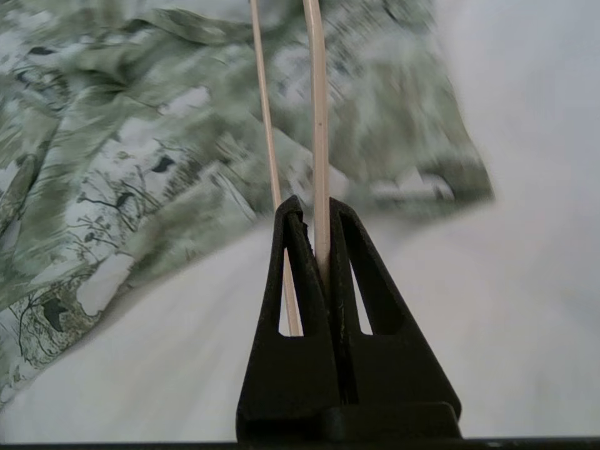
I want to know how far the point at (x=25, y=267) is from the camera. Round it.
From where the picture was taken, the point at (x=25, y=267) is about 12 inches away.

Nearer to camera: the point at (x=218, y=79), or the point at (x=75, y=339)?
The nearer to the camera, of the point at (x=218, y=79) and the point at (x=75, y=339), is the point at (x=75, y=339).

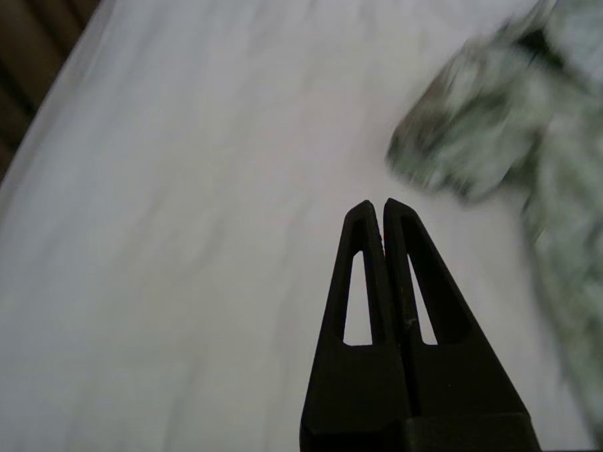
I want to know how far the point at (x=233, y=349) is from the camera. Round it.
From where the picture was taken, the point at (x=233, y=349) is about 12 inches away.

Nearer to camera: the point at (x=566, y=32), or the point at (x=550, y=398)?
The nearer to the camera, of the point at (x=566, y=32) and the point at (x=550, y=398), is the point at (x=550, y=398).

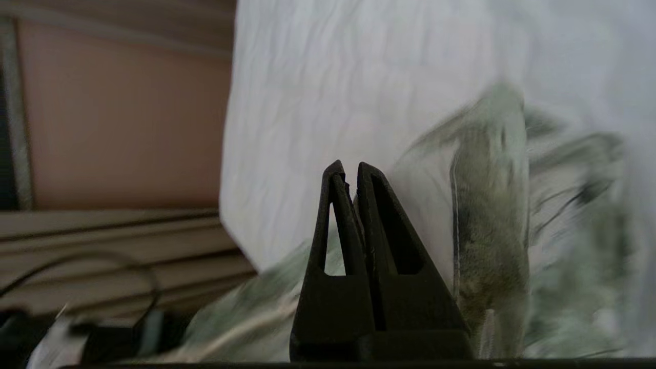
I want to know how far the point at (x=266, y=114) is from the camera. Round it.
From where the picture was taken, the point at (x=266, y=114) is about 28 inches away.

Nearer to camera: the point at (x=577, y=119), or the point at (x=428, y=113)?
The nearer to the camera, of the point at (x=577, y=119) and the point at (x=428, y=113), is the point at (x=577, y=119).

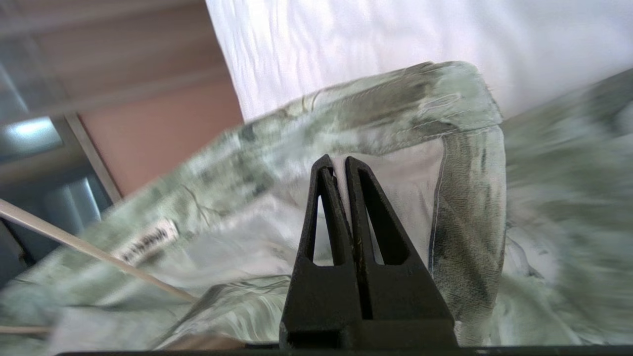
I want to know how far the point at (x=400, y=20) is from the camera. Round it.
From where the picture was taken, the point at (x=400, y=20) is about 9 inches away.

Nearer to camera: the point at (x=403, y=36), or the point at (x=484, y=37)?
The nearer to the camera, of the point at (x=403, y=36) and the point at (x=484, y=37), is the point at (x=484, y=37).

